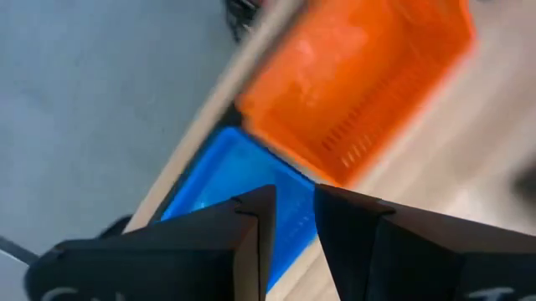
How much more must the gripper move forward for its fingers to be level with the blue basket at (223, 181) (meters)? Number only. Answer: 0.163
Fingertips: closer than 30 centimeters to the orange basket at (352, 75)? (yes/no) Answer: Yes.
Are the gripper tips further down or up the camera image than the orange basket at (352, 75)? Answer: Down.
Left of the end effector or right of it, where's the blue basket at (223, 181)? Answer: left
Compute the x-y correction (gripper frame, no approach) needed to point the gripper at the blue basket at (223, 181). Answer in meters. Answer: left 0.061 / down 0.071
